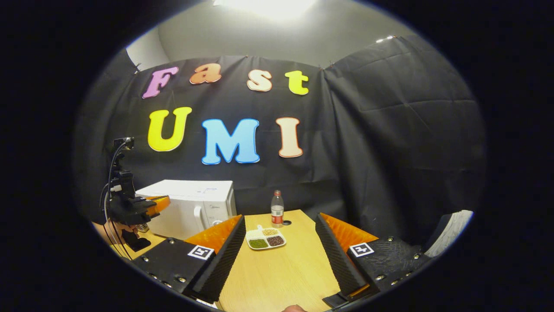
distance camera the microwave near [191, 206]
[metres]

0.404 m.

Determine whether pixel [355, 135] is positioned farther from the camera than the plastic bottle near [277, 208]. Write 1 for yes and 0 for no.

1

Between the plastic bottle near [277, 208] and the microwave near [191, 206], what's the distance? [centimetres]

40.0 cm.

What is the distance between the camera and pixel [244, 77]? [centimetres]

81.6 cm.

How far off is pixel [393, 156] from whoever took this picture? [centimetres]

54.1 cm.

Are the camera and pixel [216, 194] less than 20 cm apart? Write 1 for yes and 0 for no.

0

